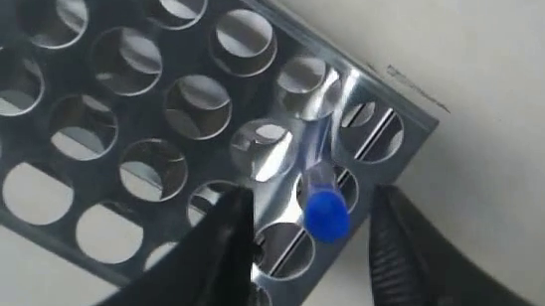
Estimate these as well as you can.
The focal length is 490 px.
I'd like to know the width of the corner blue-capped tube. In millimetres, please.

roughly 11 mm

